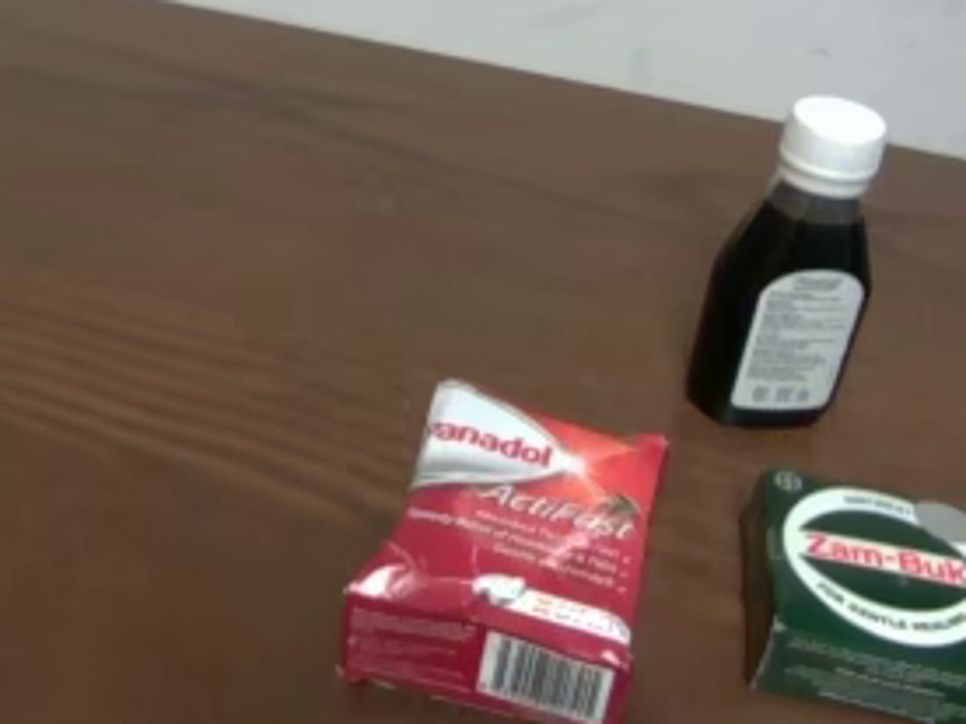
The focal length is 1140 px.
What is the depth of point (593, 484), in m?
0.30
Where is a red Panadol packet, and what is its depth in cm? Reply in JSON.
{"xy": [495, 596], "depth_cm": 26.7}
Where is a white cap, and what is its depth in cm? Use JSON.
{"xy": [834, 131], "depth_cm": 33.6}
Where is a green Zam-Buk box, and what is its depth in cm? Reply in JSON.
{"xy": [873, 617], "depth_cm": 28.7}
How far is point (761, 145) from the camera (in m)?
0.58
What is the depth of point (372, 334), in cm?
41.4
